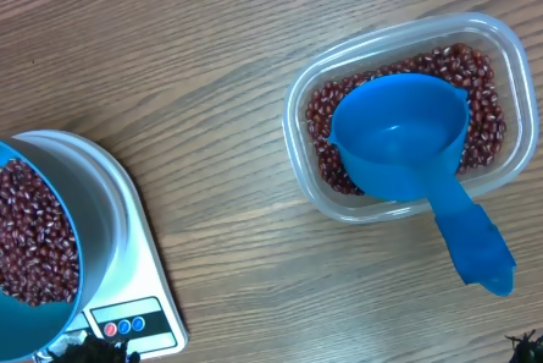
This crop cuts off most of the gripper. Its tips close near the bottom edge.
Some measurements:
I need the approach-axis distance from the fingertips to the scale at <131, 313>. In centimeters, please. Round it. 21 cm
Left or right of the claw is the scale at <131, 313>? left
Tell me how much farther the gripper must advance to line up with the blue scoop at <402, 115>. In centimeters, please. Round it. 23 cm
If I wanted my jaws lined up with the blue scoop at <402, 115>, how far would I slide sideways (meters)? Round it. 0.06 m right
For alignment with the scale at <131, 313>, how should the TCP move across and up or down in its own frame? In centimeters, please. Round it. 17 cm left, 16 cm down
